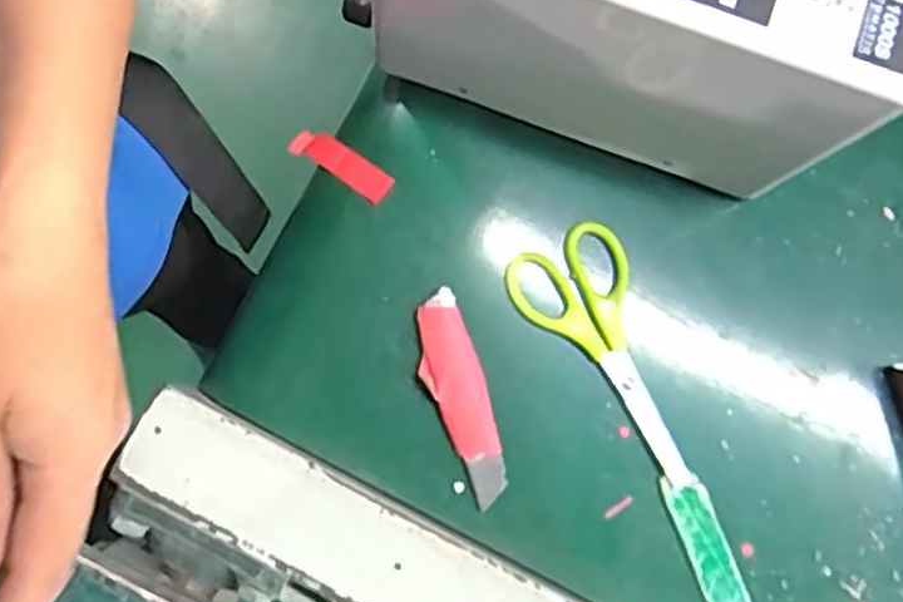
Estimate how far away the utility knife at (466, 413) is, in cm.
39.3
